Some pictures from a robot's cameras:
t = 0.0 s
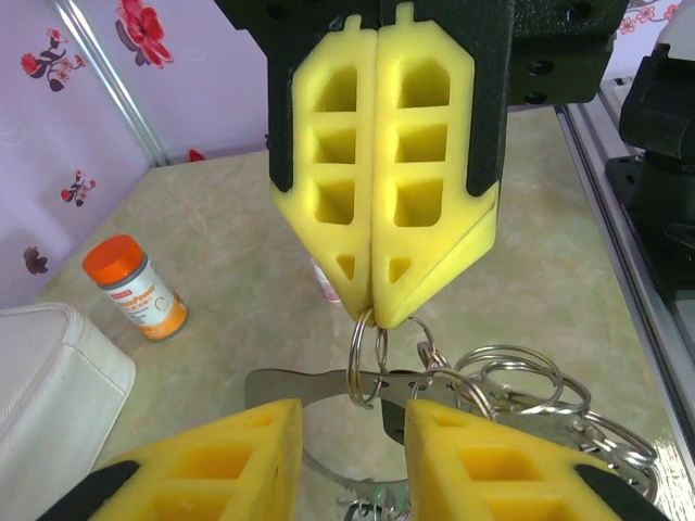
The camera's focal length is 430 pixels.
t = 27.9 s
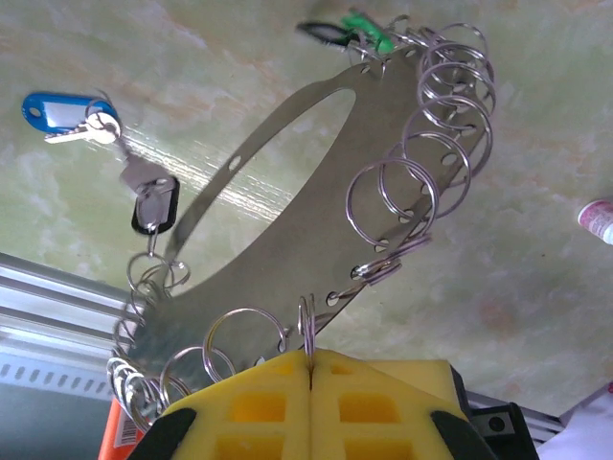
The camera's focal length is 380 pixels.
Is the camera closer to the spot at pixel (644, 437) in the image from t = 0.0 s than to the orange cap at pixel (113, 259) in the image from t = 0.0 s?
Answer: Yes
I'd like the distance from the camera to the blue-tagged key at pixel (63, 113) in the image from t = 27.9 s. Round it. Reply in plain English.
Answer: The blue-tagged key at pixel (63, 113) in the image from t = 27.9 s sits about 21 cm away.
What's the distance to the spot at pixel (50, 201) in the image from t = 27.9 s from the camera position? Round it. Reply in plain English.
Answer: It's about 24 cm away.
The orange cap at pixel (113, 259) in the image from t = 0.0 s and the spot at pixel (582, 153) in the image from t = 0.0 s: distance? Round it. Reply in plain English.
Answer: Roughly 53 cm in a straight line.
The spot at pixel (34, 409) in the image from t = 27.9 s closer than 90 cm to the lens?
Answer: Yes
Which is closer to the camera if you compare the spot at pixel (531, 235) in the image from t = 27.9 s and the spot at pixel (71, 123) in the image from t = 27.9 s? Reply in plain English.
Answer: The spot at pixel (71, 123) in the image from t = 27.9 s is nearer the lens.
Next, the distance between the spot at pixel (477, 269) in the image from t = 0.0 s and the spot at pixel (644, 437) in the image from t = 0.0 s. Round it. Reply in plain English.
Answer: The distance is about 19 cm.
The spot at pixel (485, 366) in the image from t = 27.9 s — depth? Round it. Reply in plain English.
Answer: That's 47 cm.
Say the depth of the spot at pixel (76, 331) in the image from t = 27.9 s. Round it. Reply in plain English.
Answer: The camera is 31 cm from the spot at pixel (76, 331) in the image from t = 27.9 s.
